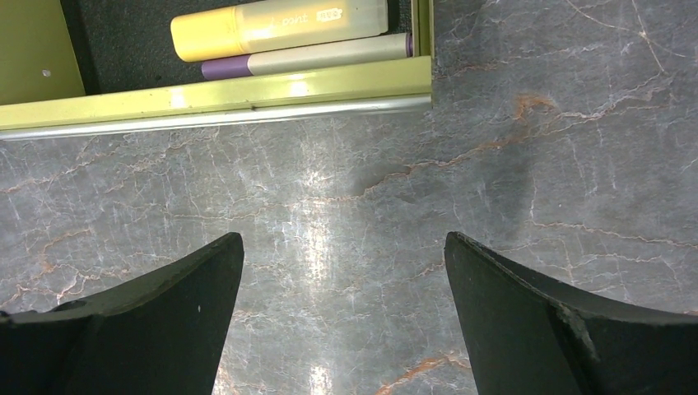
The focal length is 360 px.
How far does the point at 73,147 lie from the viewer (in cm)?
27.1

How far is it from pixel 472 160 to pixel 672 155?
9.0cm

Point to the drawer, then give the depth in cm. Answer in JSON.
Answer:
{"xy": [214, 95], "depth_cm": 15.2}

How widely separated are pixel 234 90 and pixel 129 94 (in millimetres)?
56

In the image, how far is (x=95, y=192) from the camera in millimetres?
273

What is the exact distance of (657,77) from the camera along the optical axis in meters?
0.163

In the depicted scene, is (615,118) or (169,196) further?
(169,196)

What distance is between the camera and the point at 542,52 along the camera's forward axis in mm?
174

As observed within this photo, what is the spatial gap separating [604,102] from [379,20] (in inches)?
4.57

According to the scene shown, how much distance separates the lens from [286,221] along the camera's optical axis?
0.758 ft

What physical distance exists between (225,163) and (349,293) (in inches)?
4.64

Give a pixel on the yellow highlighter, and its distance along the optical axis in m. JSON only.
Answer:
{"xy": [280, 26], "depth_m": 0.179}

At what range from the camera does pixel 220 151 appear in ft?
0.770

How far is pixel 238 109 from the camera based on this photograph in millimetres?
157

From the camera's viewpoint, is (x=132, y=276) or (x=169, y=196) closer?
(x=169, y=196)

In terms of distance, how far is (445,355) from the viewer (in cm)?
21.7

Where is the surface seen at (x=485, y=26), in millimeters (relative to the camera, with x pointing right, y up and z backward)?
(70, 87, -179)

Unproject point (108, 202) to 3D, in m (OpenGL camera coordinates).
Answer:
(-0.184, -0.003, -0.271)

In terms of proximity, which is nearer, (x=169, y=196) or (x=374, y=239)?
(x=374, y=239)
